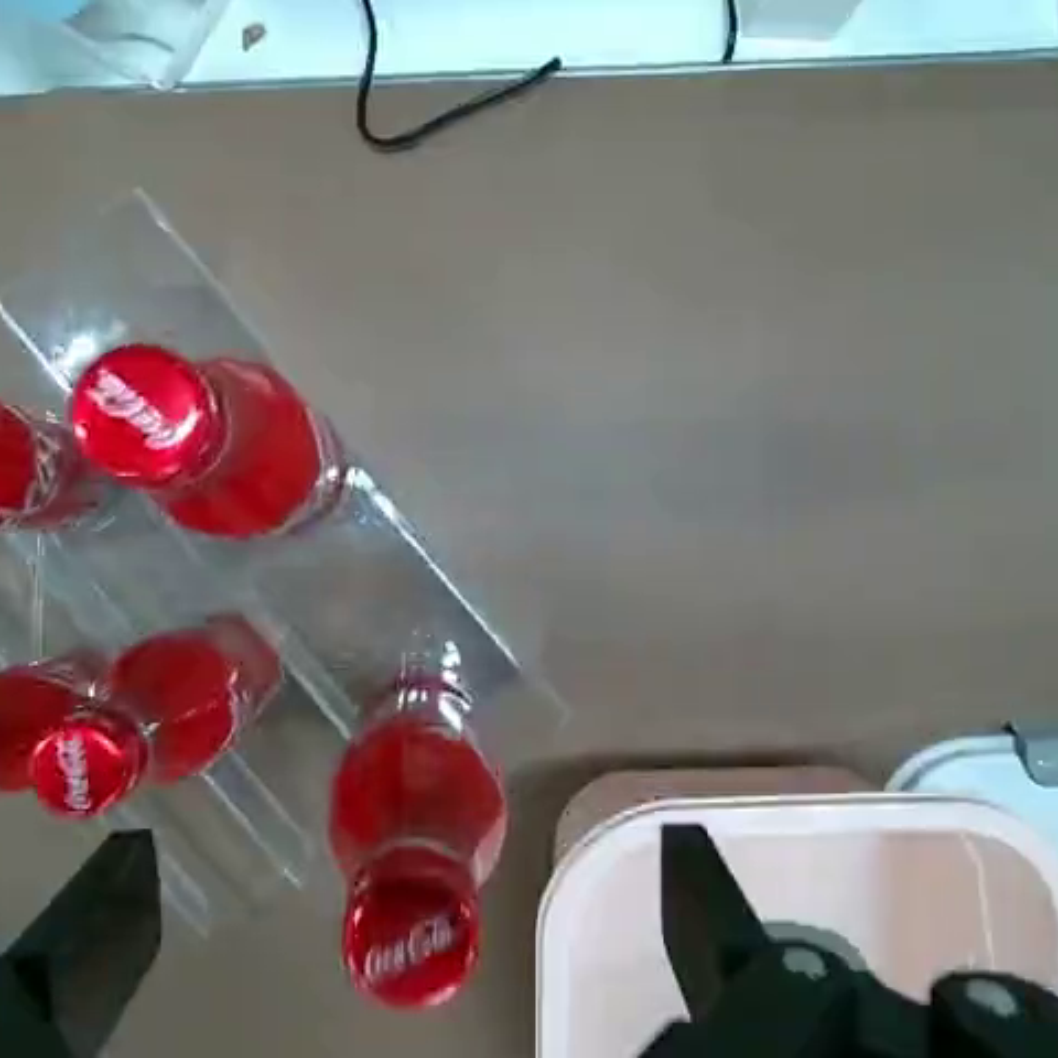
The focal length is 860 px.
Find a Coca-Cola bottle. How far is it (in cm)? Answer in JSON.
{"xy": [179, 695], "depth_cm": 28.4}
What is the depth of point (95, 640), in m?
0.495
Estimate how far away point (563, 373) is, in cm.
49.7
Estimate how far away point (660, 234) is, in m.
0.497
